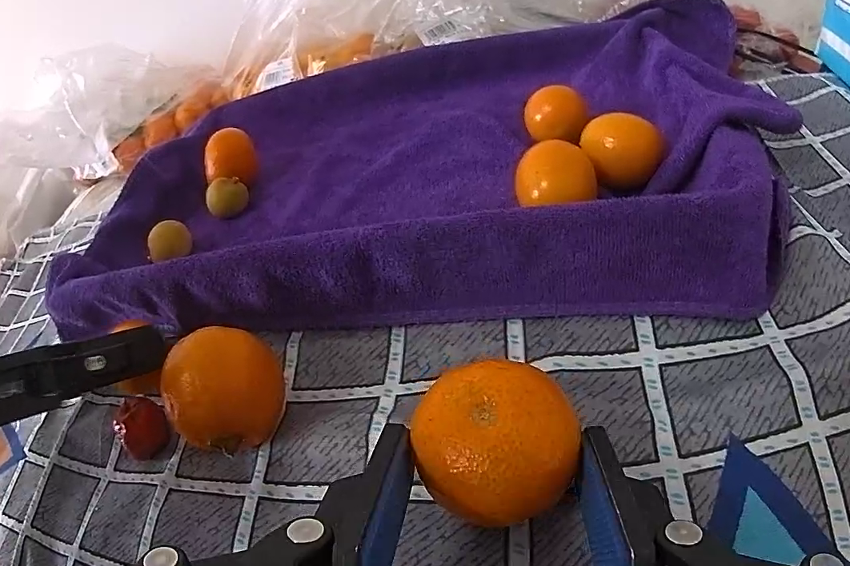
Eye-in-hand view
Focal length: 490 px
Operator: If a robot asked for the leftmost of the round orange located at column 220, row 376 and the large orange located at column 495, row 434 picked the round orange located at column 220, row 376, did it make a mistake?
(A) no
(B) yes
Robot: A
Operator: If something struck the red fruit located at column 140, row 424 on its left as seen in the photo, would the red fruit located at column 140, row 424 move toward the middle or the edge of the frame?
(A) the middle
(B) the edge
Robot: A
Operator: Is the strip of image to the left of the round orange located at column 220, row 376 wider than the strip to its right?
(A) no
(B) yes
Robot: A
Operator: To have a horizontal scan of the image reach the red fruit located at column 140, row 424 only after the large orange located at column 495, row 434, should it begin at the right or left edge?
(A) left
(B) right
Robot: B
